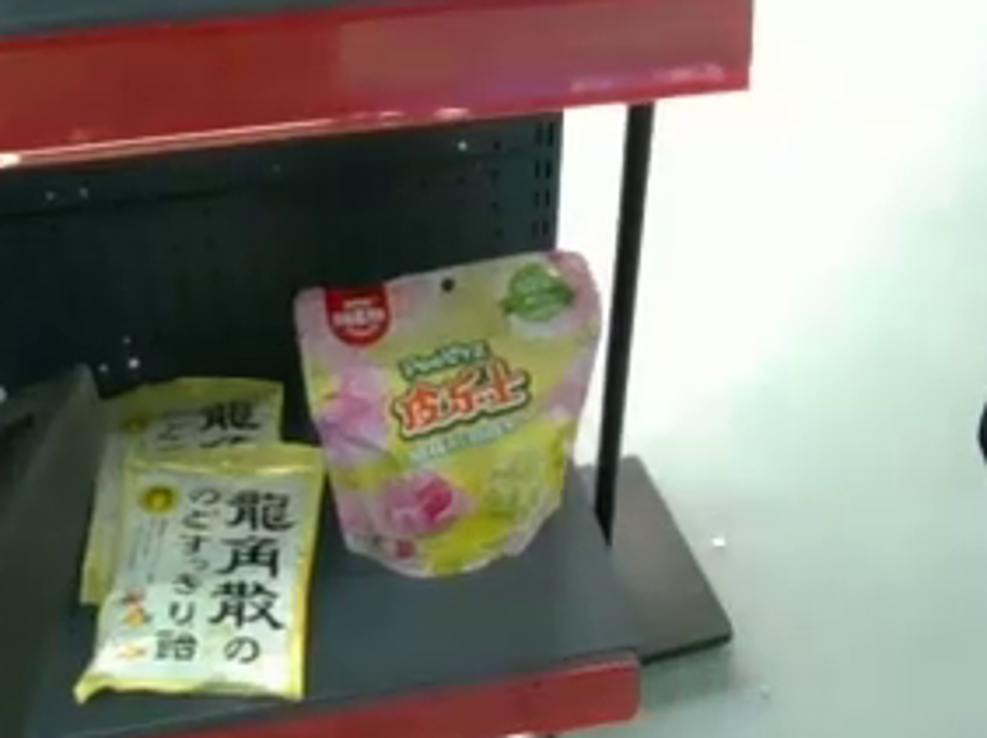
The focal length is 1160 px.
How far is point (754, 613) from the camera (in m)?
1.444
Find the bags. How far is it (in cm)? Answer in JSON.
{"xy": [453, 414], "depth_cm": 67.5}
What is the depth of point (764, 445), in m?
1.632
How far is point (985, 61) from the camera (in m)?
2.328
